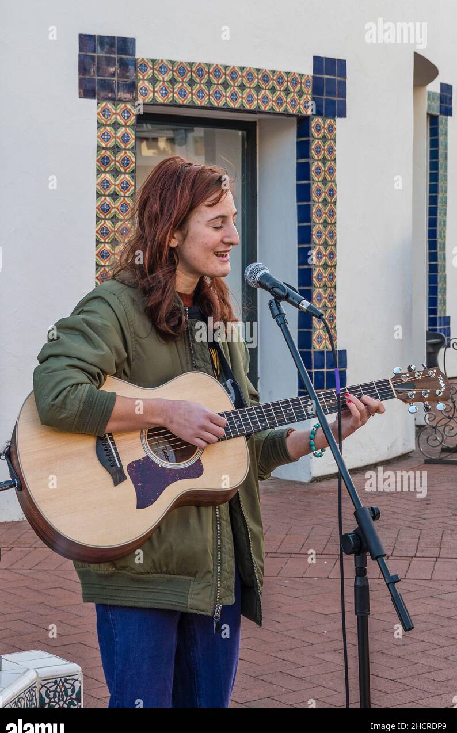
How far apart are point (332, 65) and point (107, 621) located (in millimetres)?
6360

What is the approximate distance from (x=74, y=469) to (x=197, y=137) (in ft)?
18.7

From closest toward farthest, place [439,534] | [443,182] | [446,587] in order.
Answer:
[446,587]
[439,534]
[443,182]

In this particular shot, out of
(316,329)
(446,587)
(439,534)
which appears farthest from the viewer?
(316,329)

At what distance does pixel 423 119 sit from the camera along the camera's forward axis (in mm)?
11548

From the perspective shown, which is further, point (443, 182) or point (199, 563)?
point (443, 182)

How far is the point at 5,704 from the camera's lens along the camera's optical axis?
3135 mm

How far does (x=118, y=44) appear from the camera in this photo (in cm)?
693

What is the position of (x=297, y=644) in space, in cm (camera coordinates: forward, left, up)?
(465, -32, -129)

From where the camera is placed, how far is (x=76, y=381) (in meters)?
2.52

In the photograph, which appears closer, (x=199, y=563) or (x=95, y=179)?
(x=199, y=563)

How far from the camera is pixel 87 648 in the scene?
4554 mm

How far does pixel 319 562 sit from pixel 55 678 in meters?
2.69

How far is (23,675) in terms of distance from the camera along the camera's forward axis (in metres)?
3.39

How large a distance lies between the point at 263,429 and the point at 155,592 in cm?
56

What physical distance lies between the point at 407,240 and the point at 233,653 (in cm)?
660

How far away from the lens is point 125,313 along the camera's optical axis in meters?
2.63

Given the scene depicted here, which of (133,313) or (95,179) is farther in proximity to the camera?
(95,179)

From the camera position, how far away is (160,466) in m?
2.68

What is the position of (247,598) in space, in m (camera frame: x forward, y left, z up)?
(2.78, -0.05, -0.65)

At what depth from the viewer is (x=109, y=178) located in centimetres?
693

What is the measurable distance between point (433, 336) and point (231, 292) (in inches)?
329

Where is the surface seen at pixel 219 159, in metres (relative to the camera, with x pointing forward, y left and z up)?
(7.71, 0.07, 1.60)
